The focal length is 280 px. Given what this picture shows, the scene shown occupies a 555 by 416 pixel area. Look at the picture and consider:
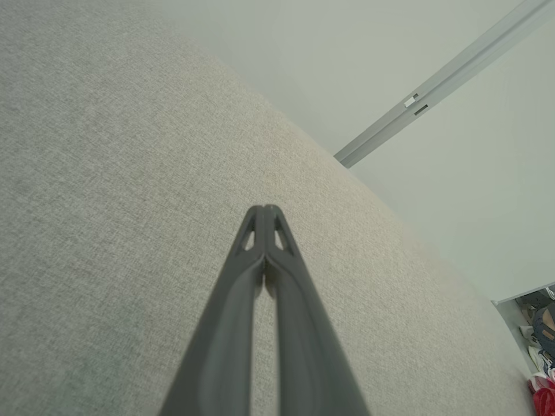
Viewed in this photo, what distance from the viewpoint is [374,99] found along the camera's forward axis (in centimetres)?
71.3

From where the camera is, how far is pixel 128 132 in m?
0.193

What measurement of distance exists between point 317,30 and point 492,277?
111.1cm

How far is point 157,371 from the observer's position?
137 mm

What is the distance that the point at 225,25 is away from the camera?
61.8 centimetres

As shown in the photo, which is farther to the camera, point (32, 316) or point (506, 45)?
point (506, 45)

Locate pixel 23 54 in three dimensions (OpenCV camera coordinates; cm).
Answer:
(-17.5, -10.6, 17.0)

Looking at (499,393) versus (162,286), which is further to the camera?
(499,393)

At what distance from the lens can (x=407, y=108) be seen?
0.722 m

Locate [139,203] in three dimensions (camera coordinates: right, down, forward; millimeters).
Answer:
(-87, -3, 172)

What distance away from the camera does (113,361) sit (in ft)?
0.415

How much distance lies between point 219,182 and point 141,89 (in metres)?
0.105

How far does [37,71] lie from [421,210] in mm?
1000

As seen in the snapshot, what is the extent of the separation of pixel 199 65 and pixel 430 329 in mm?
410

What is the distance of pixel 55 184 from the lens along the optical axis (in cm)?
14.4

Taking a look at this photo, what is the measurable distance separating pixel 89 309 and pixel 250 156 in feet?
0.631

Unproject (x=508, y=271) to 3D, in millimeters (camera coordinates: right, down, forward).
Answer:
(861, 236, 1089)

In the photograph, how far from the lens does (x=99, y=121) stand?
0.599 ft

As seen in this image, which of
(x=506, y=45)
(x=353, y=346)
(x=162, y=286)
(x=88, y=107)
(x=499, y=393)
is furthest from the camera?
(x=506, y=45)

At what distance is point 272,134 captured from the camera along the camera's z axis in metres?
0.341

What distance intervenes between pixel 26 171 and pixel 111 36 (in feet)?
0.589

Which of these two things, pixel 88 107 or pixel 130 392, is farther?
pixel 88 107

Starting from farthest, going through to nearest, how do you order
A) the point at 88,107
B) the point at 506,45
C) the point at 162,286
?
the point at 506,45
the point at 88,107
the point at 162,286
